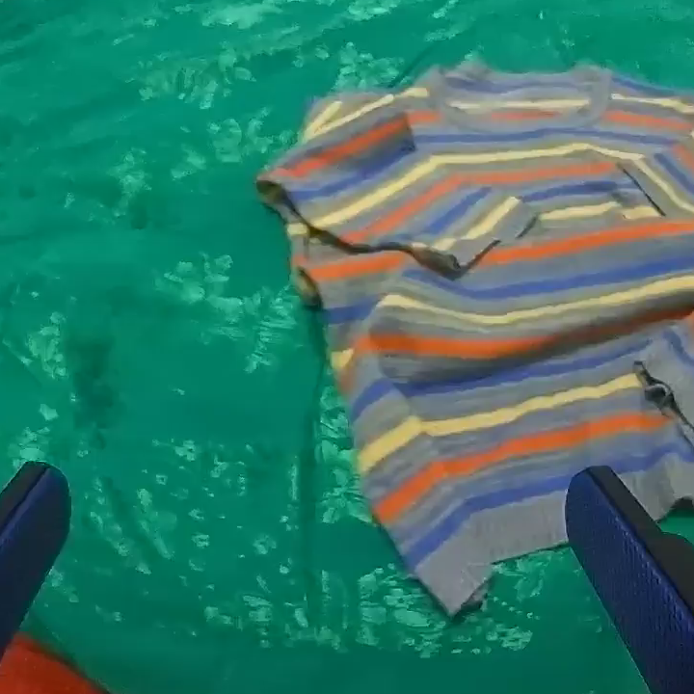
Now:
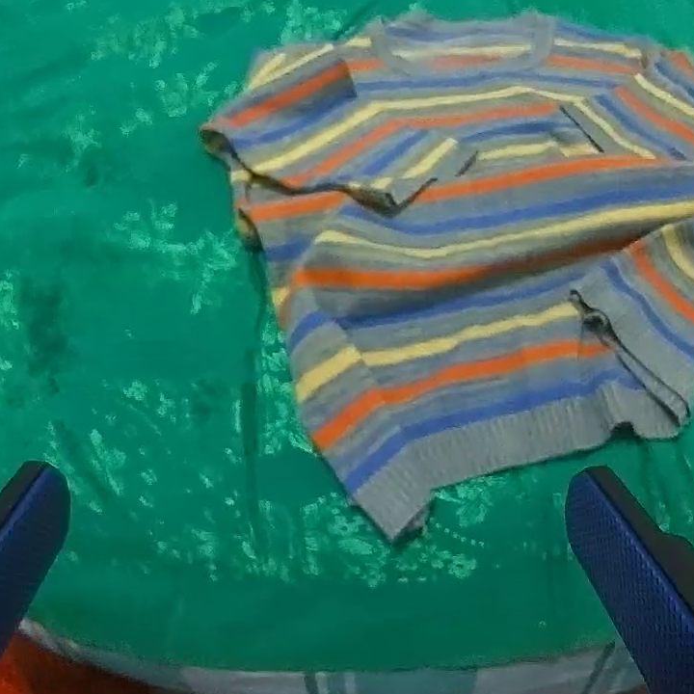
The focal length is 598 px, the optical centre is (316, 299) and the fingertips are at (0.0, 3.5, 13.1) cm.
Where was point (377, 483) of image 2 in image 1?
[438, 557]
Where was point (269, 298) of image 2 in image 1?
[328, 361]
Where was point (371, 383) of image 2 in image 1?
[434, 454]
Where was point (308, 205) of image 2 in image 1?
[370, 265]
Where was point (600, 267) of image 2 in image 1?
[663, 337]
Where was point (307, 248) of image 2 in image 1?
[370, 311]
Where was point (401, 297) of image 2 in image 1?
[465, 365]
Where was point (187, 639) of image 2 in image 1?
out of view
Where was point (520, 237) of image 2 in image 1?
[583, 305]
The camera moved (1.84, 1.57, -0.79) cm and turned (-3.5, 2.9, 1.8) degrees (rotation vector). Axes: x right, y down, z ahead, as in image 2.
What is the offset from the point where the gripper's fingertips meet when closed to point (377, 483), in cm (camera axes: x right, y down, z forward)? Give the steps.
In image 1: (438, 557)
Lens distortion: too large to triangulate
Estimated depth ≈ 28.3 cm
Right of the camera ≈ 3.0 cm
Down from the camera ≈ 9.0 cm
Offset = (right, down, depth) − fingertips = (3.0, 9.0, 28.3) − (0.0, 3.5, 13.1) = (3.0, 5.5, 15.2) cm
Is that point where the fingertips would close? no
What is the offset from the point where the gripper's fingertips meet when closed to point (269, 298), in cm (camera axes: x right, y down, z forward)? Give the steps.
In image 1: (328, 361)
Lens distortion: small
Without the rotation = (328, 361) rotated by (3.5, -2.9, -1.8) degrees = (299, 324)
Disparity in x = 299 − 269 = 30 px
Pixels from centre = 299 − 316 = -17 px
Depth = (focal length × move right − pixels from centre × move ahead) / disparity = (598 × 1.84 − (-17) × (-0.79)) / 30 = (1100.32 − 13.43) / 30 = 1086.89 / 30 = 36.2 cm
Right of the camera = (x − centre x) × depth / focal length = (269 − 316) × 36.2 / 598 = -2.8 cm
Down from the camera = (y − centre y) × depth / focal length = (298 − 299) × 36.2 / 598 = -0.1 cm
Offset = (right, down, depth) − fingertips = (-2.8, -0.1, 36.2) − (0.0, 3.5, 13.1) = (-2.8, -3.6, 23.1) cm
Is that point where the fingertips would close? no
